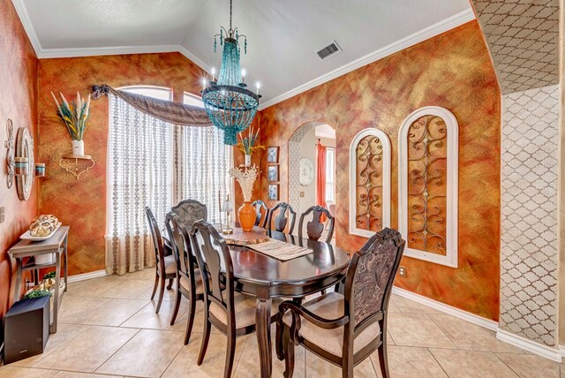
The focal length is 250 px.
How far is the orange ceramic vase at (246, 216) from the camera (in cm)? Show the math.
Edges: (246, 202), (248, 231)
Real size ≈ 31.5 cm
Apparent size = √((248 − 246)² + (231 − 202)²) = 29 px
Distance from the camera = focal length × real size ÷ apparent size = 250 × 31.5 ÷ 29 = 271.6 cm
